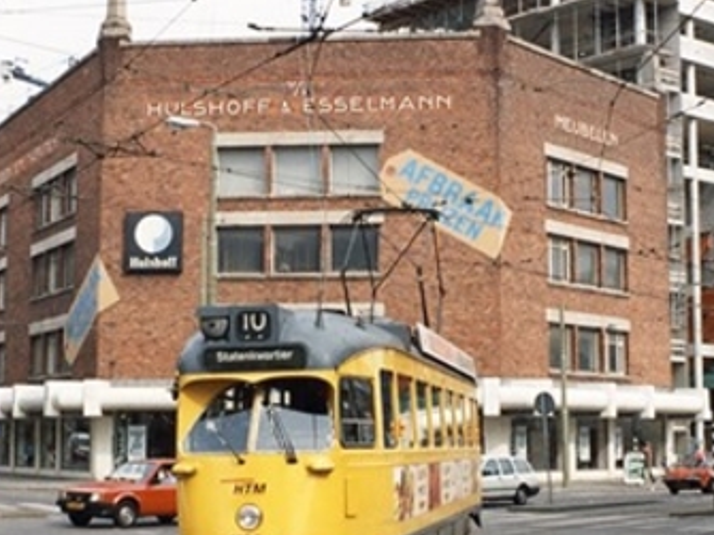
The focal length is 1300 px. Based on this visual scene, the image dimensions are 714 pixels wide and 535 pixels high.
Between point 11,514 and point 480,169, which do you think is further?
point 480,169

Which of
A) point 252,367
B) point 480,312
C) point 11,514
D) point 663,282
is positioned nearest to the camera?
point 252,367

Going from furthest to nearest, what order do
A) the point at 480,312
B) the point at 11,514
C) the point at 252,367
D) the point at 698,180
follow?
the point at 698,180 → the point at 480,312 → the point at 11,514 → the point at 252,367

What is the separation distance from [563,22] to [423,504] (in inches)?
2385

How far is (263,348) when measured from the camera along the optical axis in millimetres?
12750

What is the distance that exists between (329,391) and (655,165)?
147 feet

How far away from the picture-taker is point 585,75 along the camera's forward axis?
51.9 meters

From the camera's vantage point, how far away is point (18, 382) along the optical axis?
56035mm

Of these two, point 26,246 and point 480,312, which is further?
point 26,246

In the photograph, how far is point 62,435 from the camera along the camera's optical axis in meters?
51.1

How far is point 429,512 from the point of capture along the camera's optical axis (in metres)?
15.8

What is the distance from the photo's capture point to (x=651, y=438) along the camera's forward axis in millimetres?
55654

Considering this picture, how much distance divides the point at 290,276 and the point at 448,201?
20.7 ft

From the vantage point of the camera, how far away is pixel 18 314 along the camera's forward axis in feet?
187

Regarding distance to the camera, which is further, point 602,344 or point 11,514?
point 602,344

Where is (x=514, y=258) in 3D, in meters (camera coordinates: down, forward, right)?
(-0.31, 47.49, 5.76)

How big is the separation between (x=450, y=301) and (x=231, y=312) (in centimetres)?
3403

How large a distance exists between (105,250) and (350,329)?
3555 centimetres

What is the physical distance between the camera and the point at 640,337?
53468 mm

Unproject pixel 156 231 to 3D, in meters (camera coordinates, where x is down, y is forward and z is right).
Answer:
(-1.31, 47.26, -7.27)

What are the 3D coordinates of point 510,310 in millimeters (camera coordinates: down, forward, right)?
(1535, 46782, 5522)

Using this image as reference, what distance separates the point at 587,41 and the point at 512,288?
2990 centimetres

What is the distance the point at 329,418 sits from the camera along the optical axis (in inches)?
500
